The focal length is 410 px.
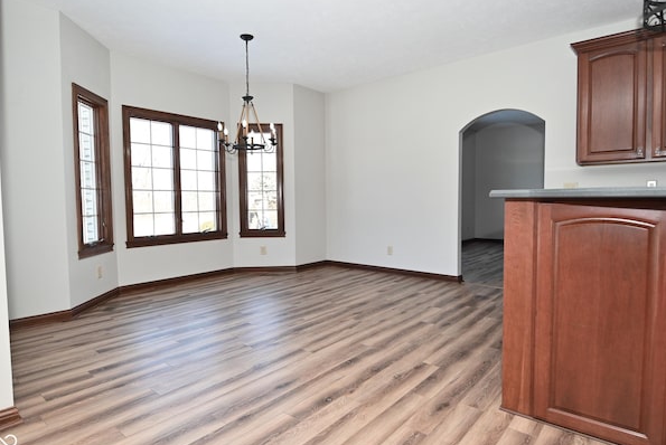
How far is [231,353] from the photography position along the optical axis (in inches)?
118

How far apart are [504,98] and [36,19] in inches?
195

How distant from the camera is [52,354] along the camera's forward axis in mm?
2999

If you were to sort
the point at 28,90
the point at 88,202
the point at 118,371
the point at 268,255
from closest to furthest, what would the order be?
the point at 118,371
the point at 28,90
the point at 88,202
the point at 268,255

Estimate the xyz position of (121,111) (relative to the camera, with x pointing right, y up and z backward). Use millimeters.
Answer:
(-2575, 1355, -4934)

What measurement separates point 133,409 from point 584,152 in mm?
4214

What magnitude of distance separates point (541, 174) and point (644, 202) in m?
8.36

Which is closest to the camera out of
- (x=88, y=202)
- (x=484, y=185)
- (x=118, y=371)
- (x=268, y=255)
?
(x=118, y=371)

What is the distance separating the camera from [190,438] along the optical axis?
1934 millimetres

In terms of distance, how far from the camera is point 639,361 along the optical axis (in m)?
1.75

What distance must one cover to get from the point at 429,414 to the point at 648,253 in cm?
129

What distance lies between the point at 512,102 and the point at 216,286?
4346 millimetres

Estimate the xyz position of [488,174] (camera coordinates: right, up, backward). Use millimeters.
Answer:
(3879, 1185, -10140)

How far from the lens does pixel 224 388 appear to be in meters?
2.45

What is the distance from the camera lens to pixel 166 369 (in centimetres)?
273

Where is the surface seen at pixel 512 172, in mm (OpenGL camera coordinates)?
(4286, 1191, -9736)

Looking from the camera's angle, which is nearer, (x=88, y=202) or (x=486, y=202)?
(x=88, y=202)

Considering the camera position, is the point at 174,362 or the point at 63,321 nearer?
the point at 174,362

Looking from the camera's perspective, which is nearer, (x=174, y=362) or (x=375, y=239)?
(x=174, y=362)

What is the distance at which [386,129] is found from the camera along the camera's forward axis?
240 inches

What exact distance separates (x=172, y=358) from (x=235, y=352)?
1.45 ft

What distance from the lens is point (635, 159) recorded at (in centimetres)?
357

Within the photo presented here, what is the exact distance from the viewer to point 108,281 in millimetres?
4712
